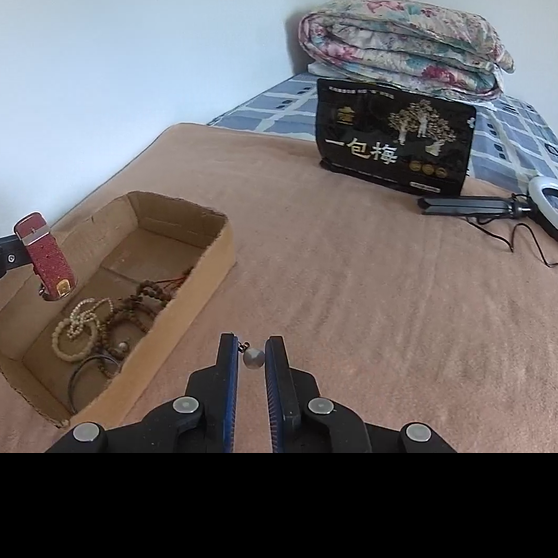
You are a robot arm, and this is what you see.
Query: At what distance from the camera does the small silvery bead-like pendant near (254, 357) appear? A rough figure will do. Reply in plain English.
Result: Roughly 11 centimeters.
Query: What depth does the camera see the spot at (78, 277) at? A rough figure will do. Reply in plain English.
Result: The spot at (78, 277) sits about 33 centimeters away.
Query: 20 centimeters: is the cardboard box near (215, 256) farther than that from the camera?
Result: yes
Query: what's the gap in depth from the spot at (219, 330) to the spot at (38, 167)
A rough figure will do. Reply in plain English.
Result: 12 centimeters more distance.
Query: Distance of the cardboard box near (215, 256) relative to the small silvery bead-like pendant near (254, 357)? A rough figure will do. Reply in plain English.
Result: About 20 centimeters, straight-line.
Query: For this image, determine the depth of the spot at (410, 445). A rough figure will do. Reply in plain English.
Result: I'd estimate 5 centimeters.
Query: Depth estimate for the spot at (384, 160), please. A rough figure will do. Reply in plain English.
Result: It's about 45 centimeters away.
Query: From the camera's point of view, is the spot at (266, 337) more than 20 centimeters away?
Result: yes
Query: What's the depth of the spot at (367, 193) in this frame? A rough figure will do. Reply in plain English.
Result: The spot at (367, 193) sits about 47 centimeters away.
